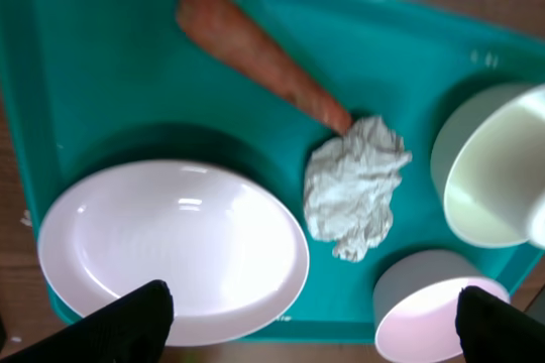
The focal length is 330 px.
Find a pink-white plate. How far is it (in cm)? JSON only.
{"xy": [170, 221], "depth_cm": 24.0}
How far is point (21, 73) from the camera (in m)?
0.171
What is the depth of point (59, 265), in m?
0.230
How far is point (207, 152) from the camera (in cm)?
22.0
